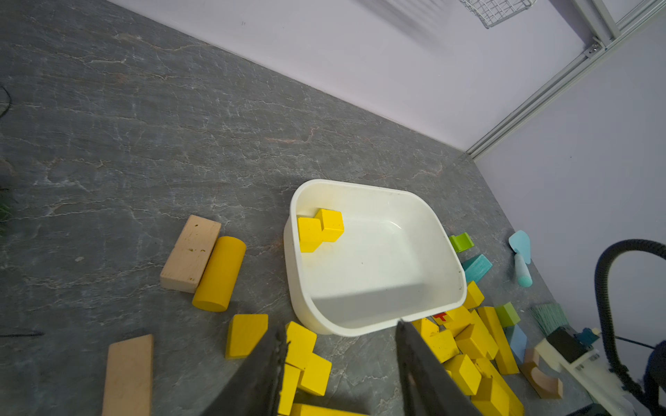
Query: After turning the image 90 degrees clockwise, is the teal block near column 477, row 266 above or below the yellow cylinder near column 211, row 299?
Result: Below.
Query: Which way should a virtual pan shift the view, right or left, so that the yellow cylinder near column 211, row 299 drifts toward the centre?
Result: Left.
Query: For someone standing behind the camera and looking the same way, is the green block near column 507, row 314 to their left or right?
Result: Right.
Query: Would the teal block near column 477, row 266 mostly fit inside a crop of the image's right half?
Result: Yes.
